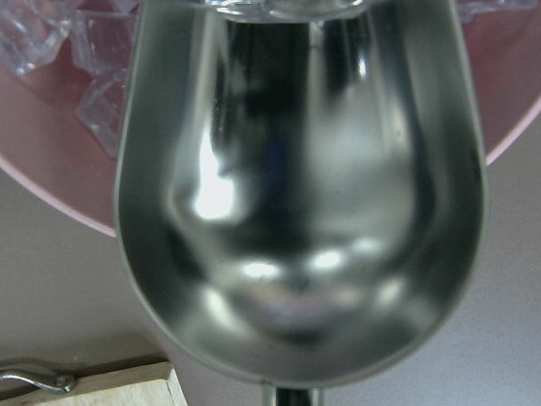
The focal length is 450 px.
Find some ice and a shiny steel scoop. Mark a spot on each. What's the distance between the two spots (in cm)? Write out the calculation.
Ice: at (14, 18), depth ≈ 15.4 cm
Shiny steel scoop: at (300, 196), depth ≈ 14.6 cm
Gap in the image plane ≈ 11.4 cm
Depth gap = 15.4 − 14.6 = 0.8 cm
Straight-line distance = √(gap in the image plane² + depth gap²) = √(11.4² + 0.8²) = 11.4 cm
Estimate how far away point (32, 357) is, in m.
0.281
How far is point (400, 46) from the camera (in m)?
0.141
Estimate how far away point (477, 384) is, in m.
0.286
